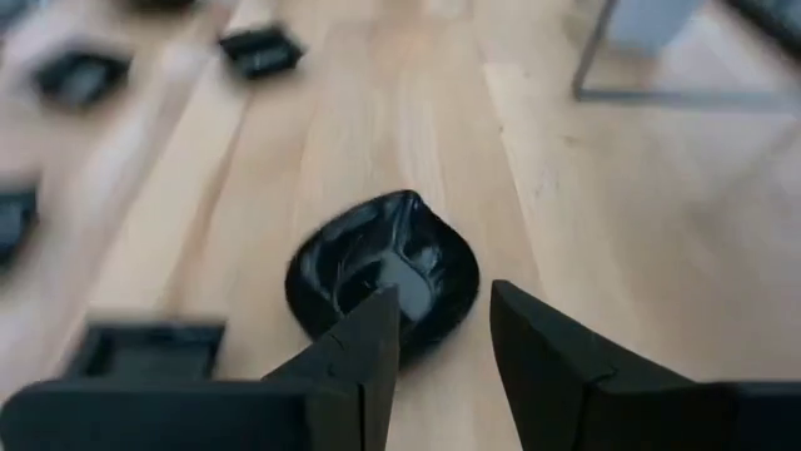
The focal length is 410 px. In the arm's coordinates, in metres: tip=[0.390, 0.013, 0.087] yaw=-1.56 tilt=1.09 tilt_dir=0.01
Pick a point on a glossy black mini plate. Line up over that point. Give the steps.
Glossy black mini plate: pixel (384, 246)
Going straight down, the gripper lands at: (429, 410)
Error right in the image ≈ -0.019 m
Error up in the image ≈ 0.062 m
Image right, in the arm's axes = (cos(yaw), sin(yaw)) = (cos(-1.56), sin(-1.56)) = (0.011, -1.000)
Image up, in the arm's axes = (-sin(yaw), cos(yaw)) = (1.000, 0.011)
Move = error right · image right + error up · image up = -0.019 · (0.011, -1.000) + 0.062 · (1.000, 0.011) = (0.062, 0.020) m
Target = tip + move = (0.390, 0.013) + (0.062, 0.020) = (0.452, 0.033) m
Length of the move = √(0.062² + 0.020²) = 0.065 m
Lined up already (within 0.02 m)? 0.065 ≥ 0.02, so no
